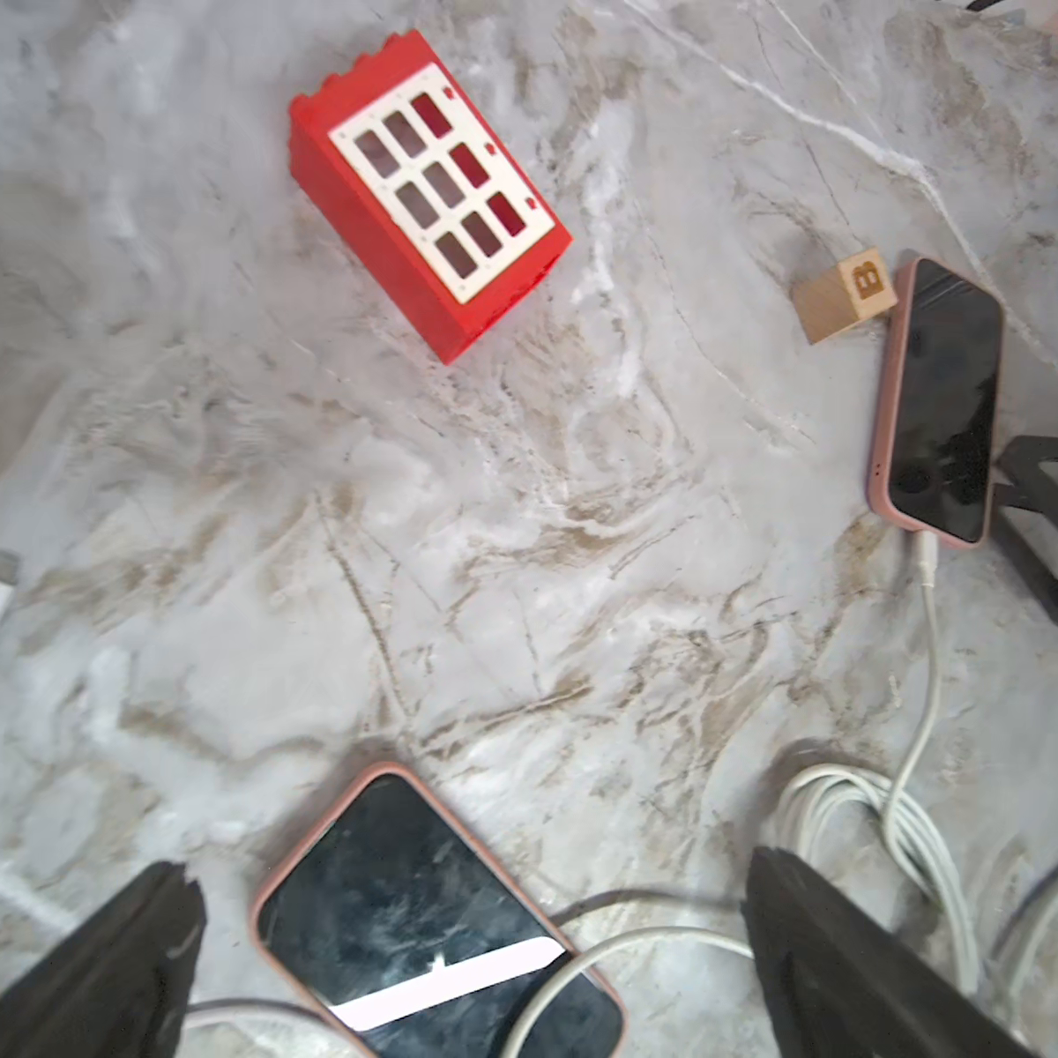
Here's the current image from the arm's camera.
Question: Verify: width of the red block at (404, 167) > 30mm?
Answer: yes

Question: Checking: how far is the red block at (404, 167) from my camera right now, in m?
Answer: Around 0.22m.

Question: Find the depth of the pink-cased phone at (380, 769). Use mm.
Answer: 216mm from the camera.

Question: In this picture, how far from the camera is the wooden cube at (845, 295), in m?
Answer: About 0.29m.

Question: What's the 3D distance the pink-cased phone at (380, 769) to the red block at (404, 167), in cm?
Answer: They're about 21cm apart.

